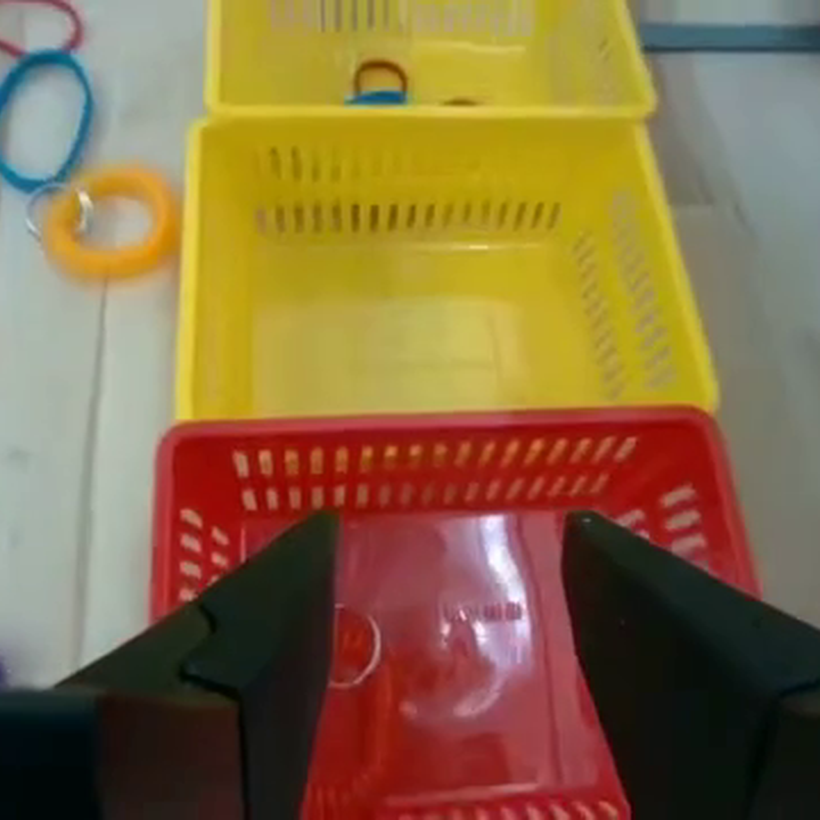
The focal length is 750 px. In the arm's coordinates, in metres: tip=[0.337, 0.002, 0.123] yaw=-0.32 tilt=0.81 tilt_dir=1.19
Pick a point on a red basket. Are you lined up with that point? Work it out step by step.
Red basket: pixel (458, 720)
Where the gripper would land if it went straight down: (386, 657)
Offset right in the image ≈ 0.022 m
Offset up in the image ≈ -0.017 m
Image right, in the arm's axes = (cos(yaw), sin(yaw)) = (cos(-0.32), sin(-0.32)) = (0.949, -0.315)
Image up, in the arm's axes = (-sin(yaw), cos(yaw)) = (0.315, 0.949)
Move = offset right * image right + offset up * image up = 0.022 * (0.949, -0.315) + (-0.017) * (0.315, 0.949) = (0.016, -0.023) m
Target = tip + move = (0.337, 0.002) + (0.016, -0.023) = (0.353, -0.021) m
Distance to move = sqrt(0.016^2 + (-0.023)^2) = 0.028 m
Lined up (within 0.02 m)? 0.028 >= 0.02, so no
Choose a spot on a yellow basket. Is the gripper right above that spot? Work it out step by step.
Yellow basket: pixel (433, 269)
Where the gripper would land if it went straight down: (386, 657)
Offset right in the image ≈ 0.017 m
Offset up in the image ≈ 0.145 m
Image right, in the arm's axes = (cos(yaw), sin(yaw)) = (cos(-0.32), sin(-0.32)) = (0.949, -0.315)
Image up, in the arm's axes = (-sin(yaw), cos(yaw)) = (0.315, 0.949)
Move = offset right * image right + offset up * image up = 0.017 * (0.949, -0.315) + 0.145 * (0.315, 0.949) = (0.062, 0.132) m
Target = tip + move = (0.337, 0.002) + (0.062, 0.132) = (0.399, 0.134) m
Distance to move = sqrt(0.062^2 + 0.132^2) = 0.146 m
Lined up (within 0.02 m)? 0.146 >= 0.02, so no
